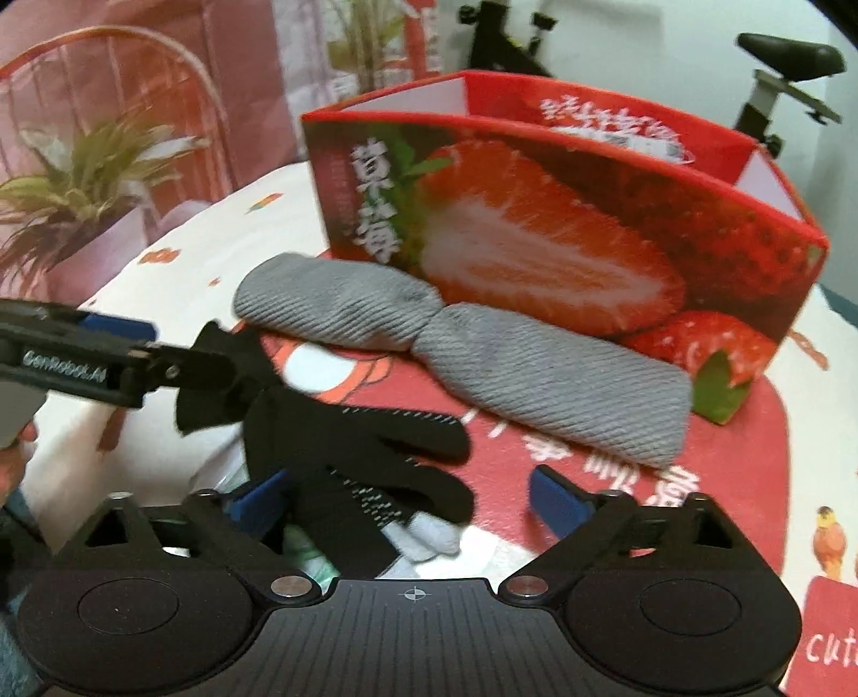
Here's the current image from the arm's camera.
1. Where along the depth axis is the red strawberry box, counting from the camera?
5.7in.
2. How wide is the twisted grey knit cloth @ [588, 390] from the gripper's point of view?
2.0in.
3. How far is the gray cloth @ [344, 303] to the twisted grey knit cloth @ [588, 390]?
5.7in.
4. How far is the red strawberry box @ [644, 226] away from the plant @ [94, 180]?
19.4in.
